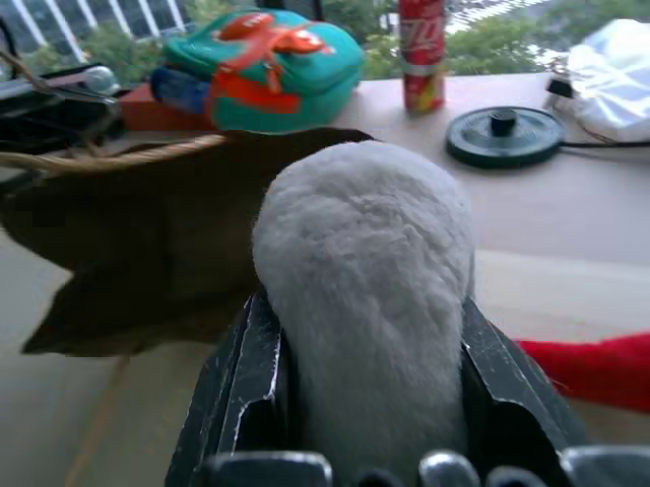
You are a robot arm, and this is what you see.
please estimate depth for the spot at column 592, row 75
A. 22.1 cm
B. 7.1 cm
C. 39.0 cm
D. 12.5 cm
C. 39.0 cm
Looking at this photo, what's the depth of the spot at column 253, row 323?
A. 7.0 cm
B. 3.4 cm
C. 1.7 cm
A. 7.0 cm
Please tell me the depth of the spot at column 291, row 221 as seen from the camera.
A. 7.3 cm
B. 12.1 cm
A. 7.3 cm
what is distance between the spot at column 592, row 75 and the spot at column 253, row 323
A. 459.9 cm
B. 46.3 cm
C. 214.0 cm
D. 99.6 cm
B. 46.3 cm
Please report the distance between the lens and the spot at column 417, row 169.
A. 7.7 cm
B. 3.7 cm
A. 7.7 cm
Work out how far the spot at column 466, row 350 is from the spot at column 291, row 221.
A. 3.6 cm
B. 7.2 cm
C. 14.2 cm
A. 3.6 cm
